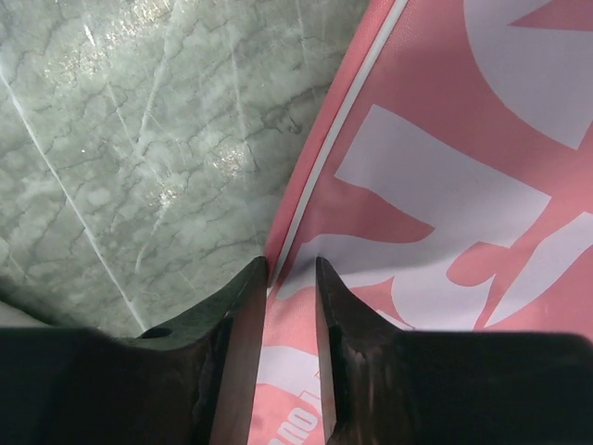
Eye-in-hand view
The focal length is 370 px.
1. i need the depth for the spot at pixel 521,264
141 millimeters
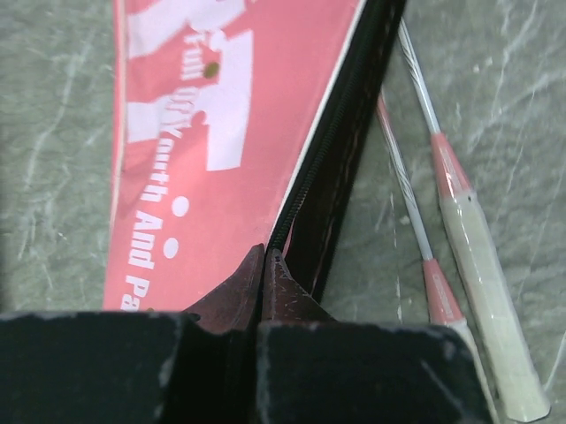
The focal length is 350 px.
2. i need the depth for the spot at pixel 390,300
260 millimeters
